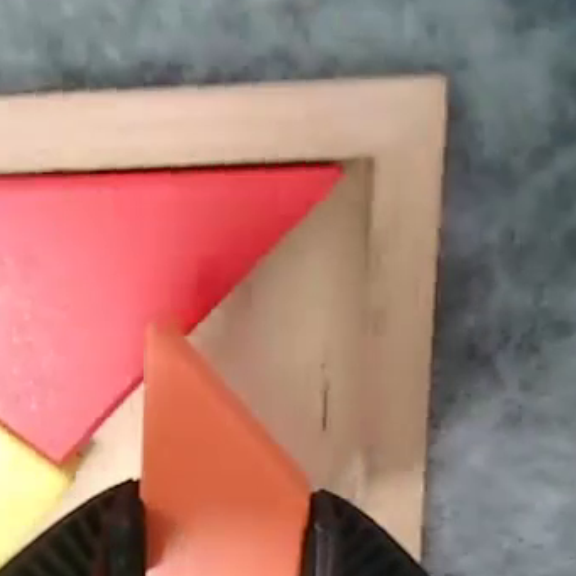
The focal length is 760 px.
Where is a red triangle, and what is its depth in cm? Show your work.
Position in the image: (5, 272)
Opposite edges: (25, 175), (35, 449)
Span in the image = √((35 - 25)² + (449 - 175)²) = 274 px
Actual span ≈ 4.6 cm
Distance = focal length × actual span / span in the image = 760 × 4.6 / 274 = 12.8 cm
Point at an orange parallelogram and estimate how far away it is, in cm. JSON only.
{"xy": [198, 428], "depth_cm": 11.0}
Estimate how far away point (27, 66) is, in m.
0.115
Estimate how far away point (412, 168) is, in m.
0.113
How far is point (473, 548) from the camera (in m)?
0.150
